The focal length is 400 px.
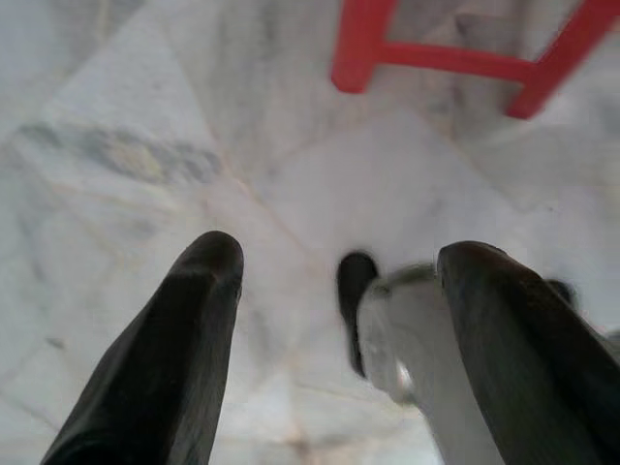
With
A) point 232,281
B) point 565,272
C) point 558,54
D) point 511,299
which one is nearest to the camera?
point 511,299

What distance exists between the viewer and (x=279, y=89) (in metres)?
0.646

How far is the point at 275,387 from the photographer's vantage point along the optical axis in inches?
25.07

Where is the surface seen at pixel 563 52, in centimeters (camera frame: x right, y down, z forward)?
(29.2, -21.1, 45.5)

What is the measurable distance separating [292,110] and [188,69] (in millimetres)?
194

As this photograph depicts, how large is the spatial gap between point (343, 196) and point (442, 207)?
15.7 cm

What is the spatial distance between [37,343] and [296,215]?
1.634ft

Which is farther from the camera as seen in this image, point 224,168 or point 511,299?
point 224,168

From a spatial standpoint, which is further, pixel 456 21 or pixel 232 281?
pixel 456 21

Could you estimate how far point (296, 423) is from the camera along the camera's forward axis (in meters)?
0.634

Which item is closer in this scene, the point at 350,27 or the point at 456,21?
the point at 350,27

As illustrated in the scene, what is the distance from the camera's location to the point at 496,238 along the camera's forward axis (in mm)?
618

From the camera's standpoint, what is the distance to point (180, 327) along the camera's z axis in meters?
0.062

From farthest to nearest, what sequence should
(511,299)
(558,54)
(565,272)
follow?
(565,272), (558,54), (511,299)

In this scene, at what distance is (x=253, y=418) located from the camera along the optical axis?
640 mm

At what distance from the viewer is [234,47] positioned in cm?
65.6

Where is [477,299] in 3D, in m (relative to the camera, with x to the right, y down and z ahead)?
(0.034, 0.014, 0.080)

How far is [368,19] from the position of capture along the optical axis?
1.498 ft

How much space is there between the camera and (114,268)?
0.661 m

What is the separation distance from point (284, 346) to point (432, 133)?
1.367 feet

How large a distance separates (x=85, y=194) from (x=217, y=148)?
0.798 feet

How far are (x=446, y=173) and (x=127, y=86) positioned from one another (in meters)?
0.555

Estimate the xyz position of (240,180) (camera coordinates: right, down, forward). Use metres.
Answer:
(-0.119, -0.086, 0.647)
